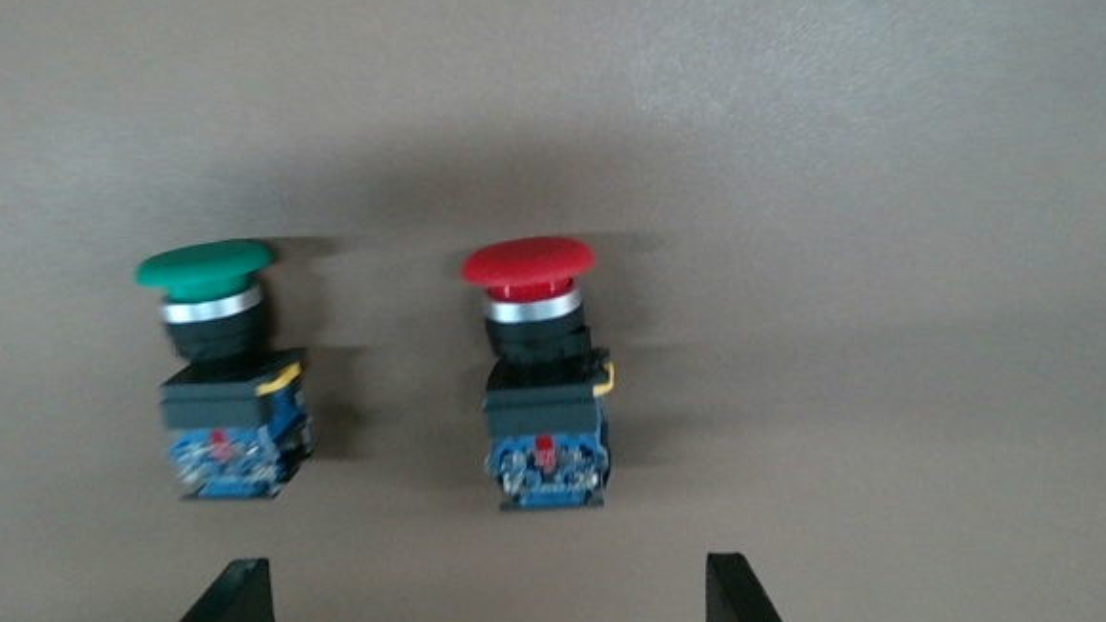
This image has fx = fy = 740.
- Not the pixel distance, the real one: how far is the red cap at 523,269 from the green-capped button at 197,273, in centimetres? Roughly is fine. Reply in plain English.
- Measured in 3D, the distance from the red cap at 523,269 to the green-capped button at 197,273 is 10 cm.
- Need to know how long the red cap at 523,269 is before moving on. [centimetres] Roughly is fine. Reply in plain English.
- The actual length of the red cap at 523,269 is close to 4 cm.
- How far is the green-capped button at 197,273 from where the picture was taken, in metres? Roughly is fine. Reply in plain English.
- From the viewpoint of this photo, the green-capped button at 197,273 is 0.22 m away.
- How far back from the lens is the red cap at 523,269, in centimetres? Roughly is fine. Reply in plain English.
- Along the camera's viewing axis, the red cap at 523,269 is 21 cm out.
